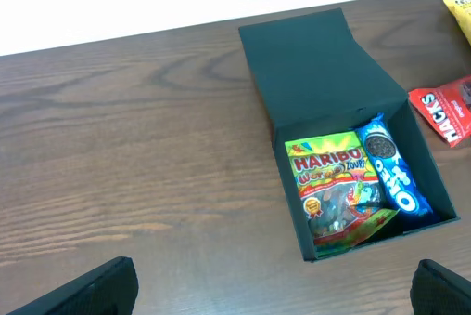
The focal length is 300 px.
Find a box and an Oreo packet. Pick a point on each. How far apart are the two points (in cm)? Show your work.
Box: at (326, 88), depth ≈ 45.2 cm
Oreo packet: at (406, 199), depth ≈ 42.7 cm
Difference in the image plane ≈ 19.6 cm
Depth difference = 45.2 - 42.7 = 2.5 cm
Straight-line distance = √(difference in the image plane² + depth difference²) = √(19.6² + 2.5²) = 19.8 cm
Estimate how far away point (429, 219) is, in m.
0.413
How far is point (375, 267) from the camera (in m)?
0.439
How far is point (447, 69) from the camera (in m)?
0.543
